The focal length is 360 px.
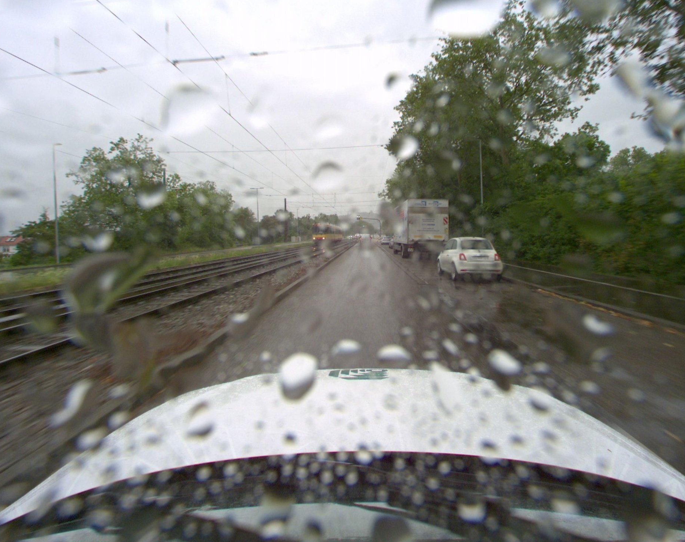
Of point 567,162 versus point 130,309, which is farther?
point 567,162

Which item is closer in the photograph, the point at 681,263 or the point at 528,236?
the point at 681,263

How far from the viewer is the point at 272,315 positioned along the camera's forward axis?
7.12 meters

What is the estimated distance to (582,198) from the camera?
614 inches

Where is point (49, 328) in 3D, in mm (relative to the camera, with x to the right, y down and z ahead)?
(-4963, 921, 6408)

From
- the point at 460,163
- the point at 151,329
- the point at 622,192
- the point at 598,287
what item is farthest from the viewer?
the point at 460,163

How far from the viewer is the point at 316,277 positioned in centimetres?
1330

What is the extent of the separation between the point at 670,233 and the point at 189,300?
12313 mm

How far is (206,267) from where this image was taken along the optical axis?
19.2 metres

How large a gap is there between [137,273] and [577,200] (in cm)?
1920

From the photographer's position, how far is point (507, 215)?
20.7 m

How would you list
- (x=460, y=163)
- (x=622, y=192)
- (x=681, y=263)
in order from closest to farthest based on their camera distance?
1. (x=681, y=263)
2. (x=622, y=192)
3. (x=460, y=163)

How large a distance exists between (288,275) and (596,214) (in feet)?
40.0

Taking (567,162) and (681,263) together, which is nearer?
(681,263)

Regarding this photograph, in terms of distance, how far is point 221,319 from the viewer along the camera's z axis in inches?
246

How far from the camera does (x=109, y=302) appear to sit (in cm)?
876

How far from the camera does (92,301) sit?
834 centimetres

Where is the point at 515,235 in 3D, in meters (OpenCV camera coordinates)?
(9.07, -1.87, 18.51)

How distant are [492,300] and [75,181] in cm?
4333

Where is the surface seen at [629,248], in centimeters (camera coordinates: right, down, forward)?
(913, -73, 1117)

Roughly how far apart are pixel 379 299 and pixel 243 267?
1072 centimetres

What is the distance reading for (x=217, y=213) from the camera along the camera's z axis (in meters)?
65.1

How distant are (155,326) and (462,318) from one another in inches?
369
